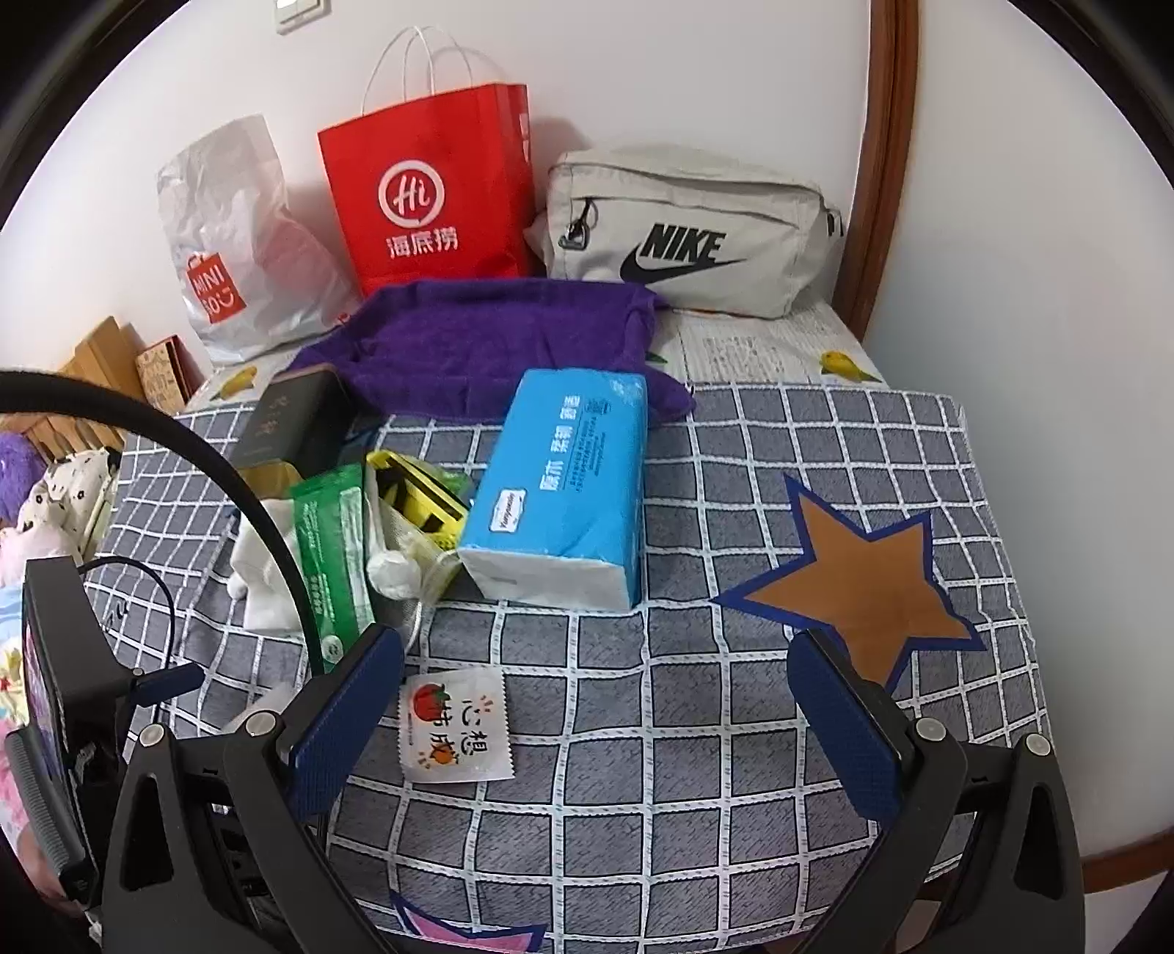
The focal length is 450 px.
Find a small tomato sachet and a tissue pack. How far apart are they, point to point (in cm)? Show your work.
Small tomato sachet: pixel (456, 726), depth: about 21.0 cm
Tissue pack: pixel (565, 492), depth: about 23.8 cm
Difference across the image: about 13.7 cm
Depth difference = 23.8 - 21.0 = 2.8 cm
Total distance = sqrt(difference across the image^2 + depth difference^2) = sqrt(13.7^2 + 2.8^2) = 14.0 cm
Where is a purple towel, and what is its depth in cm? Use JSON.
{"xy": [499, 344], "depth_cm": 43.4}
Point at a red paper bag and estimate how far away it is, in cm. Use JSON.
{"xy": [434, 191], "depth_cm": 39.5}
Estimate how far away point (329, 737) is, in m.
0.07
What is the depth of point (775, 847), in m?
0.17
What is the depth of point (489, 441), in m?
0.35
